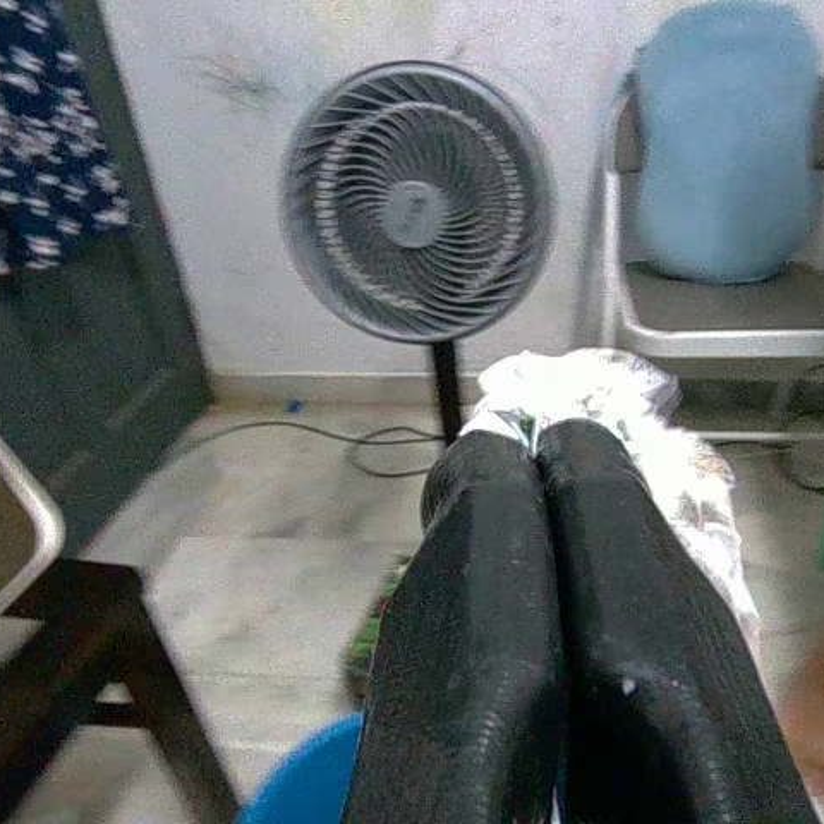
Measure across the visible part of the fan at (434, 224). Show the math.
Actual size: about 24.7 cm
Opposite edges: (323, 99), (509, 307)
Size in pixels = sqrt((509 - 323)^2 + (307 - 99)^2) = 279 px
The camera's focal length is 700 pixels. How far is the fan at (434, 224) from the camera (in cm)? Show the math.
Distance from the camera = focal length * actual size / size in pixels = 700 * 24.7 / 279 = 62.0 cm
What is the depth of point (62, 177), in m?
1.070
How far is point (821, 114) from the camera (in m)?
1.104
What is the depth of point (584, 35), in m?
1.194
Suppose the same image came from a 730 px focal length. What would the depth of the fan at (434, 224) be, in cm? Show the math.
Distance from the camera = focal length * actual size / size in pixels = 730 * 24.7 / 279 = 64.6 cm
